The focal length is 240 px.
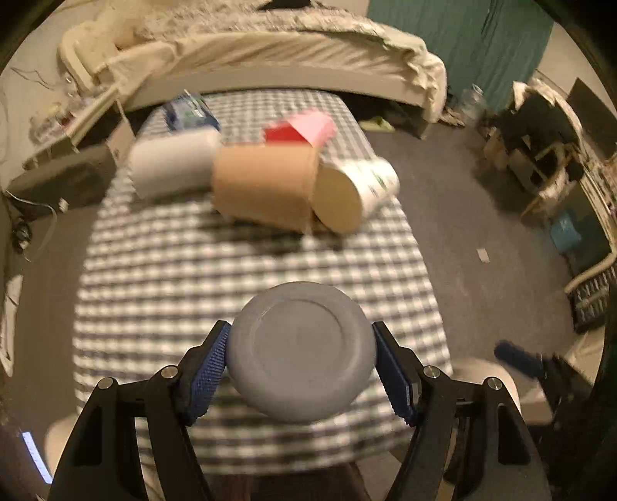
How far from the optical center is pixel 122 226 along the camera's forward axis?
0.738 ft

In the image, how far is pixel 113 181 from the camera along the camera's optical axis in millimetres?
256

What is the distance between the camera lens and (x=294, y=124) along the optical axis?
0.756ft

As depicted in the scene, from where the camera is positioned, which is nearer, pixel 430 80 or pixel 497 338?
pixel 497 338

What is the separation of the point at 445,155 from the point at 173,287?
5.546 ft

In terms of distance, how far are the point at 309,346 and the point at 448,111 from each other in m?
2.443

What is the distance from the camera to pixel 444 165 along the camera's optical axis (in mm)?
1191

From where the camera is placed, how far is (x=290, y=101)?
37.4 cm

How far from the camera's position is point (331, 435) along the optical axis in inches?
6.23

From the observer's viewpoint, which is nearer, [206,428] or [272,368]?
[272,368]

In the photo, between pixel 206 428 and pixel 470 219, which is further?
pixel 470 219

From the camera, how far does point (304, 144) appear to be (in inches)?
7.58

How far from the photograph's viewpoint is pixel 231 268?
21.8 cm

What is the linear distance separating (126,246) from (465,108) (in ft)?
9.023

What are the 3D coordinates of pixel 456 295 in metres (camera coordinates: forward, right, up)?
(0.797, 0.631, -0.130)

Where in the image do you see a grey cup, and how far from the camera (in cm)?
(301,348), 9.2 cm

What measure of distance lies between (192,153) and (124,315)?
17.7cm

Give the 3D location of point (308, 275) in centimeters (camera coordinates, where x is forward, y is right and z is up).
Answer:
(22.3, 0.8, -1.1)
